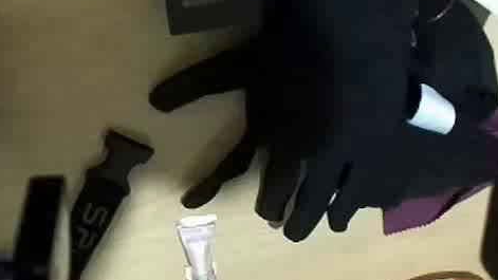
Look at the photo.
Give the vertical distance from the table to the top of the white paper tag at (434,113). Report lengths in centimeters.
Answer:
7.1
